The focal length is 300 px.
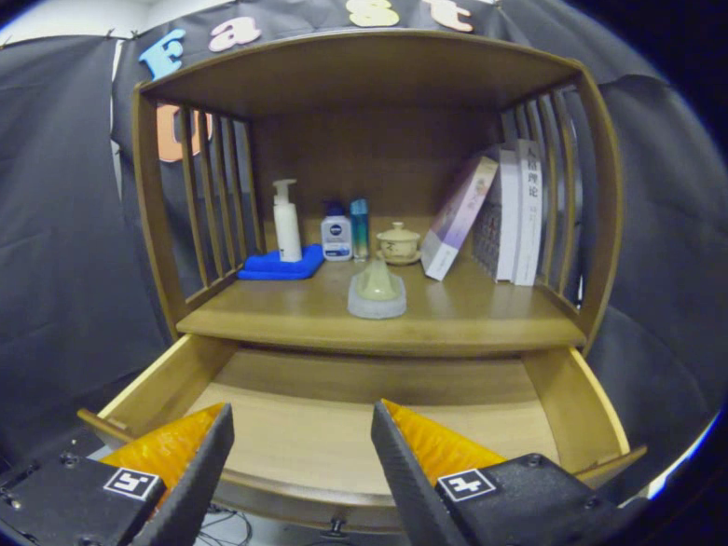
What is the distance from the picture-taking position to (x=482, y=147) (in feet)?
1.717

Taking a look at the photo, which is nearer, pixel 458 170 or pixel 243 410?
pixel 243 410

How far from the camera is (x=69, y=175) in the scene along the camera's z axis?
585 mm

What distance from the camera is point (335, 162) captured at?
561mm

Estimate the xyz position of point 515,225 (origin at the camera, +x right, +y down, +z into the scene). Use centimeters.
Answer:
(24.3, -8.6, 42.4)

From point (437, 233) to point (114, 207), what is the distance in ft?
3.534

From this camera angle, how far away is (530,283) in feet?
1.447

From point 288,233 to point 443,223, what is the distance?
28.3 cm

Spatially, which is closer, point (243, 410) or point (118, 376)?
point (243, 410)

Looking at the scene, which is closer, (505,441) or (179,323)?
(505,441)

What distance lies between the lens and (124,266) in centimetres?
84.5

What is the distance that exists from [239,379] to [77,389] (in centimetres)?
91.0

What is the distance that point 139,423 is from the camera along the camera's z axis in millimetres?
212

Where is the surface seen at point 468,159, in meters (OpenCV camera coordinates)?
(0.204, -0.240, 0.499)

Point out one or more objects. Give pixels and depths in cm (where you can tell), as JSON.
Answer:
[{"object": "small bottle", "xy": [336, 234], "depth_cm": 57.9}, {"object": "blue cloth", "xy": [279, 266], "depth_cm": 50.2}, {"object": "clear dish", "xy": [377, 290]}, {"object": "cabinet", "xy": [373, 191], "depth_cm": 58.0}, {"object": "countertop", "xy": [261, 308], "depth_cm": 38.1}, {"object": "lidded cup", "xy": [398, 241], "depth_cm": 53.1}]

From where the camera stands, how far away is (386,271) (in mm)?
367

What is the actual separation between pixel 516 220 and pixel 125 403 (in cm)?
58.1

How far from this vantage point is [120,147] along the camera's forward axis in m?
0.767
